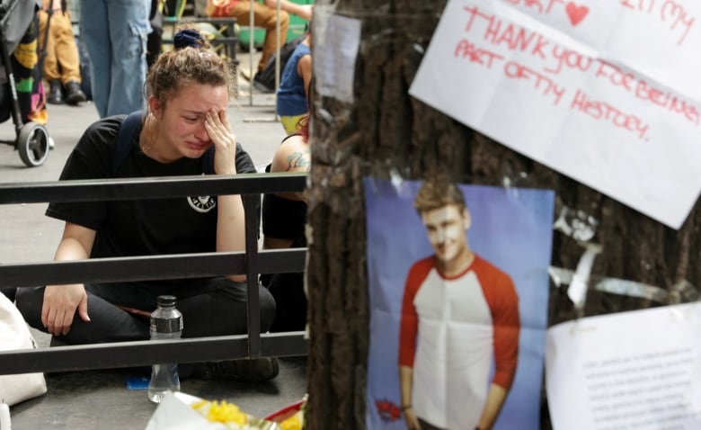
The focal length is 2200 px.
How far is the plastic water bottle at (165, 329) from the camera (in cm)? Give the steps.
Edge pixels: (162, 295), (159, 402)
Real span ≈ 18.4 cm
Span in the image = sqrt((162 - 159)^2 + (402 - 295)^2) = 107 px
Depth = focal length * real span / span in the image = 2200 * 18.4 / 107 = 378.3 cm
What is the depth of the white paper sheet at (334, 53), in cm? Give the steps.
Edge pixels: (333, 6), (325, 96)
Real span ≈ 10.1 cm
Span in the image = sqrt((333 - 325)^2 + (96 - 6)^2) = 90 px
Depth = focal length * real span / span in the image = 2200 * 10.1 / 90 = 246.9 cm
